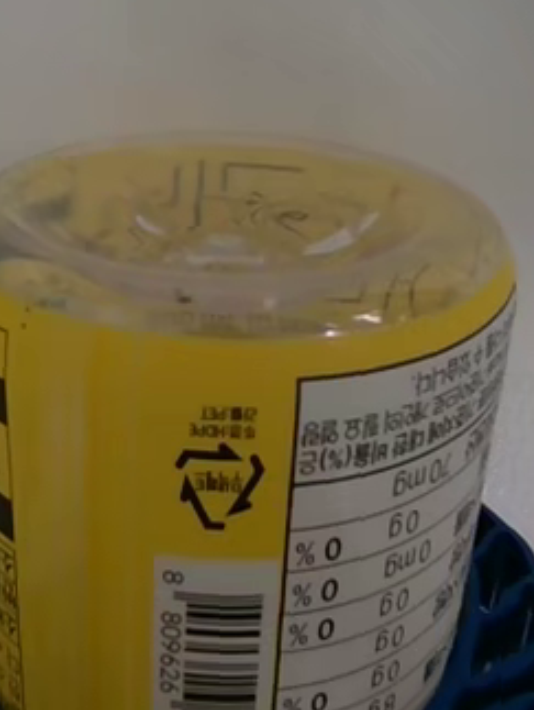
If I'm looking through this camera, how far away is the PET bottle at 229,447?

7.8 cm.

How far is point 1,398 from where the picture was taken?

8.2 cm.

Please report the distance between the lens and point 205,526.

8.1 cm.

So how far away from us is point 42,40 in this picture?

12.3 cm.

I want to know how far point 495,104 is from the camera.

12.6 cm.

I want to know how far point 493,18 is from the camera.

12.1 cm.

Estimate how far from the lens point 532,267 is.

13.7 cm.

